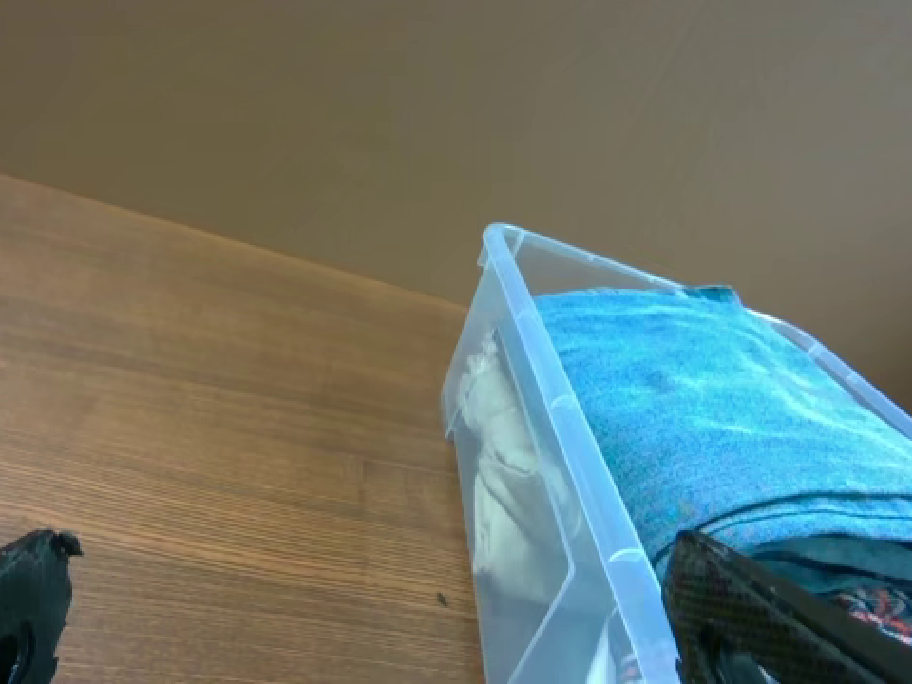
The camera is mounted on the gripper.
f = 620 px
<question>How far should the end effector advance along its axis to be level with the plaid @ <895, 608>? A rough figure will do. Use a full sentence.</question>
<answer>Along where the gripper points, the separation between its tips and the plaid @ <895, 608> is 10 cm.</answer>
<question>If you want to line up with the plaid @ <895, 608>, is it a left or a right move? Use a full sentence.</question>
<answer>To line up with the plaid @ <895, 608>, the gripper must shift right.</answer>
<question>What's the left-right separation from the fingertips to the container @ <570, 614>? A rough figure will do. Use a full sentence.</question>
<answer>For the fingers to line up with the container @ <570, 614>, the hand should shift 7 cm right.</answer>
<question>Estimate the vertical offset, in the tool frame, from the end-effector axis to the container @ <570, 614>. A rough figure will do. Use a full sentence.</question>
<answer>In the gripper's frame, the vertical correction needed to align with the container @ <570, 614> is 11 cm down.</answer>
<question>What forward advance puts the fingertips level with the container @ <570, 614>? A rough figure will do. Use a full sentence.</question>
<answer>Along where the gripper points, the separation between its tips and the container @ <570, 614> is 8 cm.</answer>
